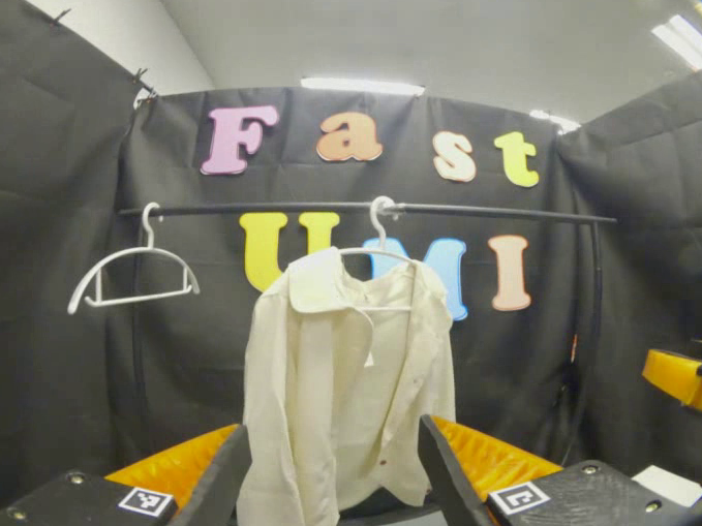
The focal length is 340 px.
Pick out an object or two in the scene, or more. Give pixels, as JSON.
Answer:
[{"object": "black horizontal rail", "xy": [496, 212]}, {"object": "empty white hanger", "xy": [133, 271]}, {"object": "cream long-sleeved button shirt", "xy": [341, 393]}, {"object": "white plastic hanger", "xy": [383, 250]}]

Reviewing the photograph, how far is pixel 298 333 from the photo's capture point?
434 millimetres

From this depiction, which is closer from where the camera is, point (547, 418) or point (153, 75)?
point (547, 418)

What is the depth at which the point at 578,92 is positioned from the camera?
2.063 meters

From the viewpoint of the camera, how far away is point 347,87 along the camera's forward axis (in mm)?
1207

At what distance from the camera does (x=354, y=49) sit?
1.977m

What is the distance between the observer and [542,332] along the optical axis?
3.678ft

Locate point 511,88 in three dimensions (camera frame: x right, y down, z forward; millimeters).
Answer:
(1436, -1733, 2278)

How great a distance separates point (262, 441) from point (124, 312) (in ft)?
3.147

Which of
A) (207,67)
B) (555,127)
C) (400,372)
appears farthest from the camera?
(207,67)

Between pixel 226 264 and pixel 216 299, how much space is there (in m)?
0.140

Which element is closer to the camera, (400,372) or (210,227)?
(400,372)

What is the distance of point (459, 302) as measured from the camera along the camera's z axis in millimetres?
1081

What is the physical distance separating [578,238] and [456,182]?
23.33 inches

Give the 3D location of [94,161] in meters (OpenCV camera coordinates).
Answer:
(-0.924, -0.425, 0.881)

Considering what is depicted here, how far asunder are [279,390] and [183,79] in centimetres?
235.8

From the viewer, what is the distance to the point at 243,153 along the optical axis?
1.108m

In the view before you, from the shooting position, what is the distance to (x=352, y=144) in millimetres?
1138
